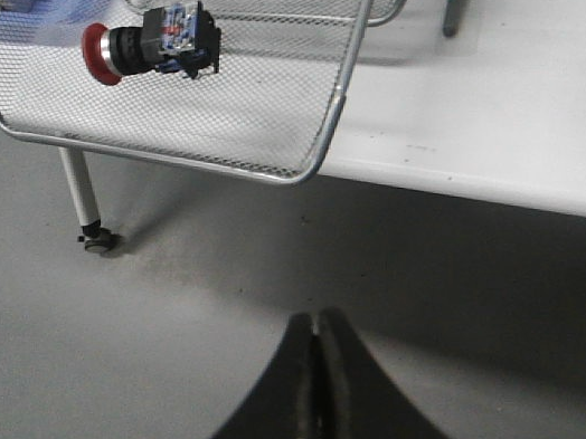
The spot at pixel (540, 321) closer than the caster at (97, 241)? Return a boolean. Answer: true
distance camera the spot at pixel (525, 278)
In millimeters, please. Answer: 1031 millimeters
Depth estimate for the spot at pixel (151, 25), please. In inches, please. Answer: 12.8 inches
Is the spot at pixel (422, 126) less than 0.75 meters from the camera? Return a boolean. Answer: true
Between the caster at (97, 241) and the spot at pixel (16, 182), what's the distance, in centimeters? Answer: 36.8 centimeters
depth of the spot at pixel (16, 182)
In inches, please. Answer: 62.9 inches
